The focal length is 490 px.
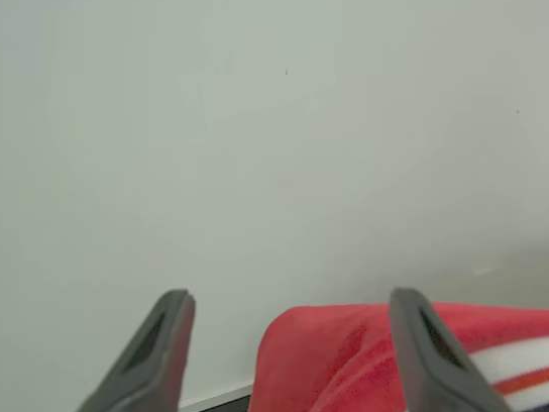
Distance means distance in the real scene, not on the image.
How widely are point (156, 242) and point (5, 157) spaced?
212mm

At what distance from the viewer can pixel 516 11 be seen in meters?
0.881

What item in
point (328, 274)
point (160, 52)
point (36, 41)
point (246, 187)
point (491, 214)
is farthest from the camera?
point (491, 214)

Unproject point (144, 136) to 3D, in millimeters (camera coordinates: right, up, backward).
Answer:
(-160, 84, -623)

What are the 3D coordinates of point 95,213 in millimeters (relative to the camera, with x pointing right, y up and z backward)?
(-224, -10, -619)

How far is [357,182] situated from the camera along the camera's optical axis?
2.708ft

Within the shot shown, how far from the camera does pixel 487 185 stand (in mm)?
1001

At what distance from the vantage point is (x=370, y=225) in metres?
0.876

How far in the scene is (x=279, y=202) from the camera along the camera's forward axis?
29.88 inches

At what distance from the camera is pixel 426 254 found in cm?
98.0

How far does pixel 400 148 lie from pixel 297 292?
11.86 inches

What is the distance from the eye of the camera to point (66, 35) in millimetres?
549

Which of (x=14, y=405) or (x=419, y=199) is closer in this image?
(x=14, y=405)

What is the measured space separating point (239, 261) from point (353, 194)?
0.227 meters

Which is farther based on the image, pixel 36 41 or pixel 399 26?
pixel 399 26

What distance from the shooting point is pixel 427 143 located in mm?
878

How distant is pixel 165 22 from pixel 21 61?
164mm

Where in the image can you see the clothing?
[318, 377]
